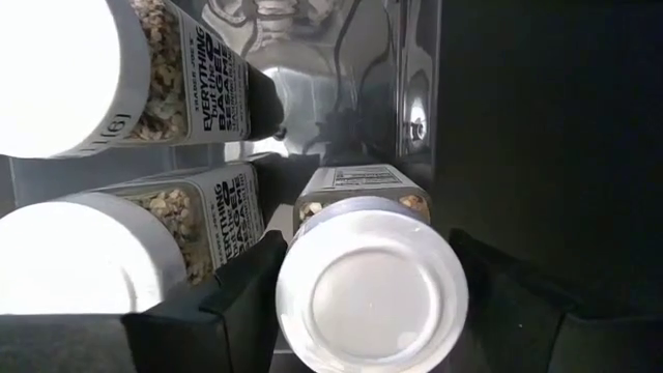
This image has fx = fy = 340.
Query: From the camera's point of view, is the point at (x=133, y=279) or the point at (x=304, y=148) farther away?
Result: the point at (x=304, y=148)
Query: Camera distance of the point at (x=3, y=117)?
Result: approximately 7.1 cm
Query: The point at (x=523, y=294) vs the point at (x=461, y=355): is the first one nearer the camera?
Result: yes
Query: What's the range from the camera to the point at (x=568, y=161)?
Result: approximately 18.2 cm
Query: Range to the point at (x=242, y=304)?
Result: approximately 6.5 cm
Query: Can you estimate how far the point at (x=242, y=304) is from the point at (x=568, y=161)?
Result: approximately 19.1 cm
